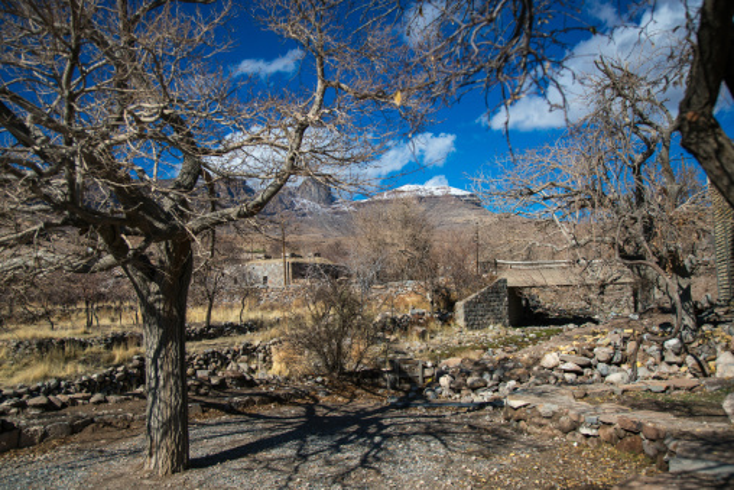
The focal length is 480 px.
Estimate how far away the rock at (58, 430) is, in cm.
755.9
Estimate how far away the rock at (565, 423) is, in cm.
707.2
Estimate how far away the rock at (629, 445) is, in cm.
611.1
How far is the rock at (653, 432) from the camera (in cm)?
585.9
